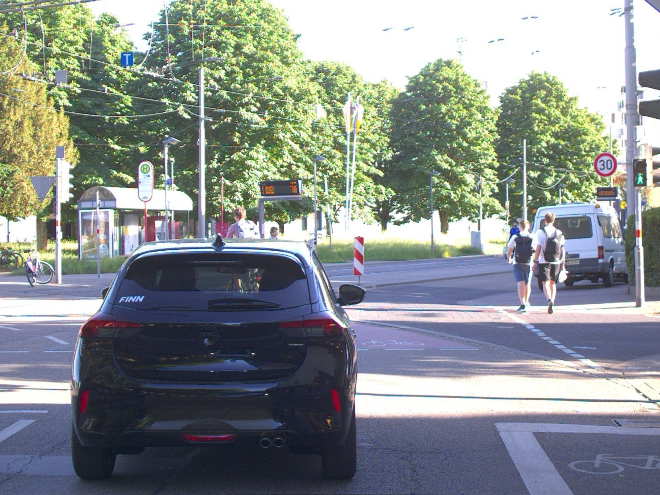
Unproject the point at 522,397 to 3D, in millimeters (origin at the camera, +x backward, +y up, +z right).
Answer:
(-13064, -1369, 1779)

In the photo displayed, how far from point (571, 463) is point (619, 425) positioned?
7.19 ft

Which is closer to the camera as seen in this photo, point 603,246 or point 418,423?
point 418,423

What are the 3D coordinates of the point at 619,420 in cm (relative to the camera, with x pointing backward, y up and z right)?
(-1174, -143, 240)

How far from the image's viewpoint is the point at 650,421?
38.3ft

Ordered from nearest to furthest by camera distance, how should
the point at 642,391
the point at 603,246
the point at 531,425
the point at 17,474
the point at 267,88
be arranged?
the point at 17,474
the point at 531,425
the point at 642,391
the point at 603,246
the point at 267,88

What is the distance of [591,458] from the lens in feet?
31.2

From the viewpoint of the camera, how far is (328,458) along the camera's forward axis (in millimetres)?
8265

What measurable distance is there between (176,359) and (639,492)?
111 inches

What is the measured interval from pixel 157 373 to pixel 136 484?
2.17 feet

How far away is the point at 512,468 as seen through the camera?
9.02 meters

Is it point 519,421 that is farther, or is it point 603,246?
point 603,246

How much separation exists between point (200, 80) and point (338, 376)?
58.4m

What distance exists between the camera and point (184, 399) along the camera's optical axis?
306 inches

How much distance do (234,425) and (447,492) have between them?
1.36m

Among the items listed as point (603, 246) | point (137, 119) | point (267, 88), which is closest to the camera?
point (603, 246)

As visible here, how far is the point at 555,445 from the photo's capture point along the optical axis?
10.0m

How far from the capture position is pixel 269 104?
6613cm

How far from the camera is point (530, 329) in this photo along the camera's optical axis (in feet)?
70.5

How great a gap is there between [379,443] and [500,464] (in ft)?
3.71

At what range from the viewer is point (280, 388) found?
7792 millimetres

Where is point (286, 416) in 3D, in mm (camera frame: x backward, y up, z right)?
(-7795, -923, -238)

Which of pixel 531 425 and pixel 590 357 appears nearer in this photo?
pixel 531 425
